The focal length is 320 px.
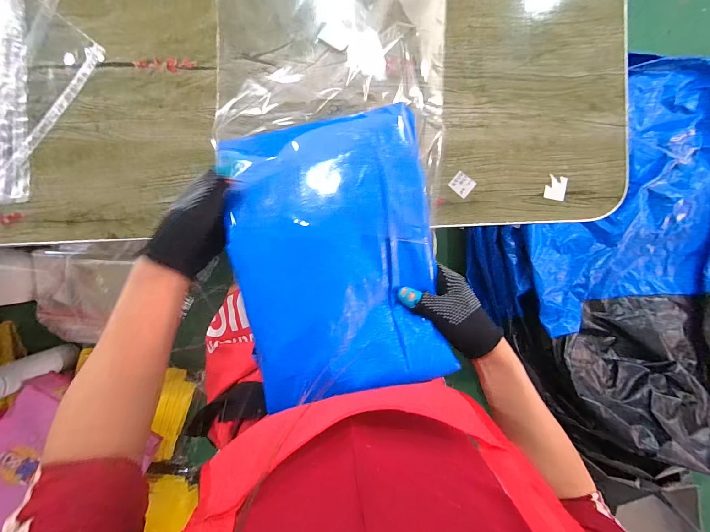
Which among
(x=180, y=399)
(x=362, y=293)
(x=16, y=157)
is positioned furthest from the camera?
(x=180, y=399)

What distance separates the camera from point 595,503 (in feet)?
1.07

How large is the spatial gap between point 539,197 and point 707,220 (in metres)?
0.75

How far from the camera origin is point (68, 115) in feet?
1.30

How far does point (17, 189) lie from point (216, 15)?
329 millimetres

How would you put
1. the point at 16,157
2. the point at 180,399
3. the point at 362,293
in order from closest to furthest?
the point at 362,293 → the point at 16,157 → the point at 180,399

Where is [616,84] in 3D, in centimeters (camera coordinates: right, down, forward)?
(36.5, -25.4, 44.1)

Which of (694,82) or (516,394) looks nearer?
(516,394)

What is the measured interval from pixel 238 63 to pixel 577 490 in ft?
2.06

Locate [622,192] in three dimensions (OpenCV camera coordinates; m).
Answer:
(0.380, -0.104, 0.449)

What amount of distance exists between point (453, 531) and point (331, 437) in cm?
9.6

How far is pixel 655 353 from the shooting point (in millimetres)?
758

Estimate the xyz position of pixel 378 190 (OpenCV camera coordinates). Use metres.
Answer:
(0.025, -0.081, 0.340)

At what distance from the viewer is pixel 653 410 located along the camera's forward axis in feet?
2.33

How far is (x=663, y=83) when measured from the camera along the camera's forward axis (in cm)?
84.1

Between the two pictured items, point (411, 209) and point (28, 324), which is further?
point (28, 324)

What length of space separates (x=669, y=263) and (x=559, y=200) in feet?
2.22

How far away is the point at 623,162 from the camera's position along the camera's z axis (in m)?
0.45

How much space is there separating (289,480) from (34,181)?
467 millimetres

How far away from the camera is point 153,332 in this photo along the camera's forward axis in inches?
12.13

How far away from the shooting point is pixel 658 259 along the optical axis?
0.83 meters

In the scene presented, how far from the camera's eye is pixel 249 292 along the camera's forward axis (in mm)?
311

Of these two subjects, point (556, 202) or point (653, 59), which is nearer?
point (556, 202)
